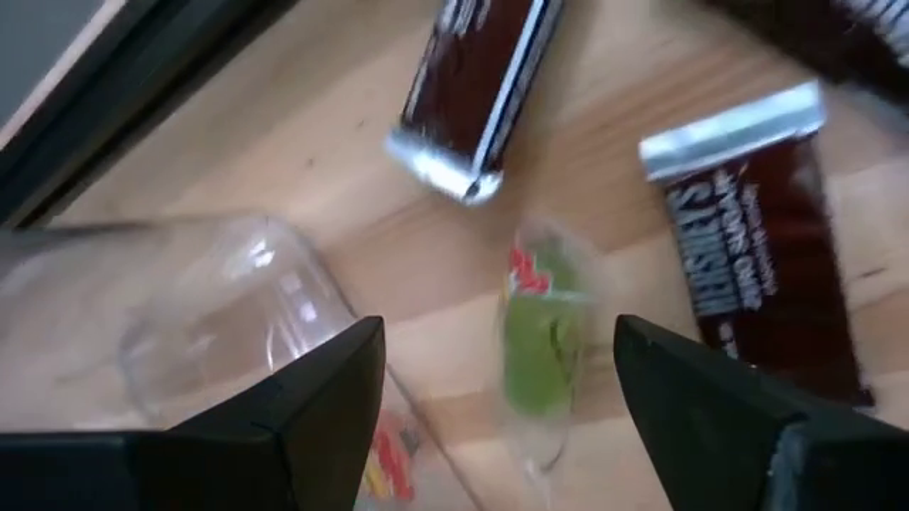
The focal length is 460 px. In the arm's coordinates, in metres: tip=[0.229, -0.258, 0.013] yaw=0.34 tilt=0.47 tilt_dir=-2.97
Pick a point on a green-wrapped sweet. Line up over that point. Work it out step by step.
Green-wrapped sweet: at (547, 334)
Going straight down, the gripper lands at: (532, 307)
Gap right in the picture ~ 0.005 m
Gap up in the picture ~ -0.007 m
Picture right, in the arm's axes = (cos(yaw), sin(yaw)) = (cos(0.34), sin(0.34)) = (0.943, 0.333)
Picture up, in the arm's axes = (-sin(yaw), cos(yaw)) = (-0.333, 0.943)
Move = gap right * picture right + gap up * picture up = 0.005 * (0.943, 0.333) + (-0.007) * (-0.333, 0.943) = (0.007, -0.005) m
Target = tip + move = (0.229, -0.258) + (0.007, -0.005) = (0.236, -0.263) m
Length of the move = sqrt(0.007**2 + (-0.005)**2) = 0.009 m
Lined up already (within 0.02 m)? 0.009 < 0.02, so yes
